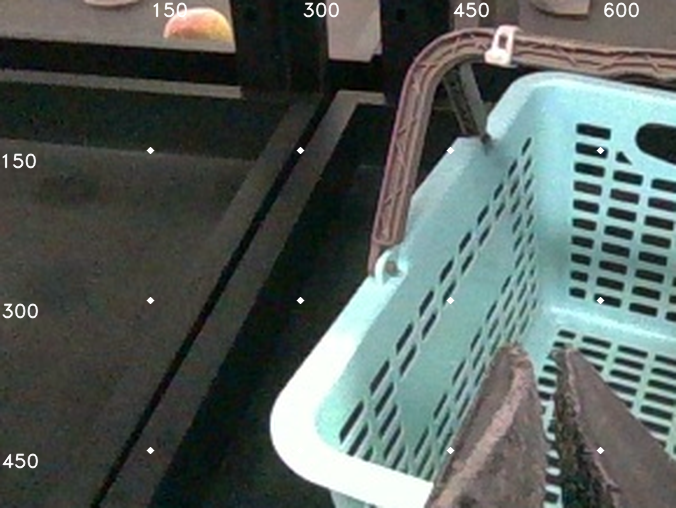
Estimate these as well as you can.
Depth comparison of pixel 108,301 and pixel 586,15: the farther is pixel 586,15.
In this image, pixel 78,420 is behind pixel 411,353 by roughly 16.4 cm.
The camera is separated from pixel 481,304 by 57.2 cm.
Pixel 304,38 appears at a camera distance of 89.0 cm.
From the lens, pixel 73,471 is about 55.4 cm away.
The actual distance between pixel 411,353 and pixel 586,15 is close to 85.1 cm.
